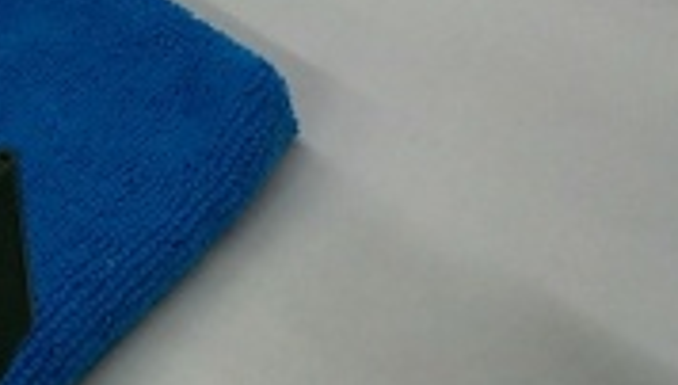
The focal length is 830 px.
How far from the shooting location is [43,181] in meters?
0.161

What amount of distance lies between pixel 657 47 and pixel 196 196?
3.80 inches

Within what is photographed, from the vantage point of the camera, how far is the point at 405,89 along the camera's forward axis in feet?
0.566

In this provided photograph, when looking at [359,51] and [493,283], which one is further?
[359,51]

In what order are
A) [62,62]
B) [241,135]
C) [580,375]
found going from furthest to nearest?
1. [62,62]
2. [241,135]
3. [580,375]

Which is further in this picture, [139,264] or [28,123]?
[28,123]

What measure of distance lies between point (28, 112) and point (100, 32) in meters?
0.023

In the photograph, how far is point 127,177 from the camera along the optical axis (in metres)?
0.157

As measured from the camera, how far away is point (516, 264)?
148 millimetres

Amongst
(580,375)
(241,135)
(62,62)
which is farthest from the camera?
(62,62)

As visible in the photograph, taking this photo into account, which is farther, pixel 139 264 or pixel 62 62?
pixel 62 62

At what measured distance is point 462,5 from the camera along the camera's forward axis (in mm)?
181

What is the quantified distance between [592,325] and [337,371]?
0.043m

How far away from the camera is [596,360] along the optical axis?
0.137 metres

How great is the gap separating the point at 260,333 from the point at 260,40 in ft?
0.232

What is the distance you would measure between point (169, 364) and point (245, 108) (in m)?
0.049

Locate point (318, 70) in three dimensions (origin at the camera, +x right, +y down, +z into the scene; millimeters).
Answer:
(-5, -27, 179)

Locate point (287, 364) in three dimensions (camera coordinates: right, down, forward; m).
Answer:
(-0.009, 0.029, 0.146)

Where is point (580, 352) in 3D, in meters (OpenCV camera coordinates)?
(0.039, 0.026, 0.138)

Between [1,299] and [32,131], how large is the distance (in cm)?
9.3

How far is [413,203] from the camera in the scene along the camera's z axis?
158mm

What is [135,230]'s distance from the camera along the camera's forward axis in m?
0.150

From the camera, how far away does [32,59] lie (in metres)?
0.180
